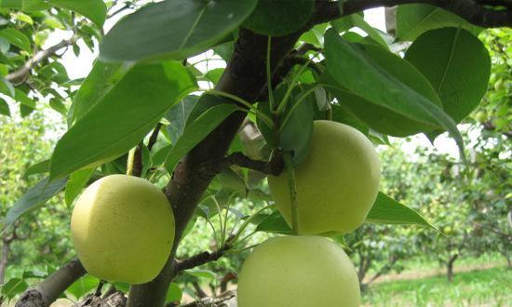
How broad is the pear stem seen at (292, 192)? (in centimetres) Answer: 0.4 centimetres
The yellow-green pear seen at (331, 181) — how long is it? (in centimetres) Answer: 7.8 centimetres
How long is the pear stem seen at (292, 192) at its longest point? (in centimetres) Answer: 5.3 centimetres
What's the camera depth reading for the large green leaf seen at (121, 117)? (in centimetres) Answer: 47.5 centimetres
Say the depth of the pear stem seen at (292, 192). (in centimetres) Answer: 52.6 centimetres
